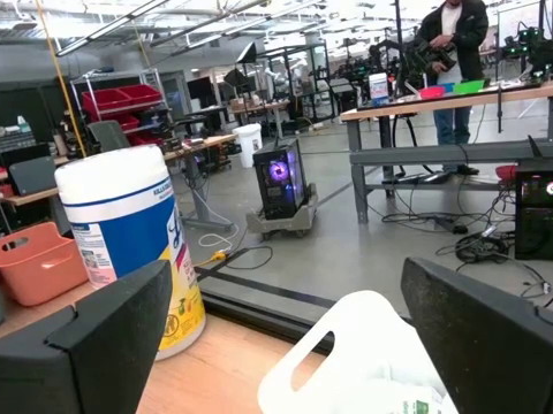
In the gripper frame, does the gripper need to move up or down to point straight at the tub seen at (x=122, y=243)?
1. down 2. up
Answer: 1. down
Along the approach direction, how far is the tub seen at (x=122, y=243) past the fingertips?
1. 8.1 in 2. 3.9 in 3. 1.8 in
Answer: 1. 8.1 in
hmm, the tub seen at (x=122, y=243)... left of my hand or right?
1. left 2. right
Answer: 1. left
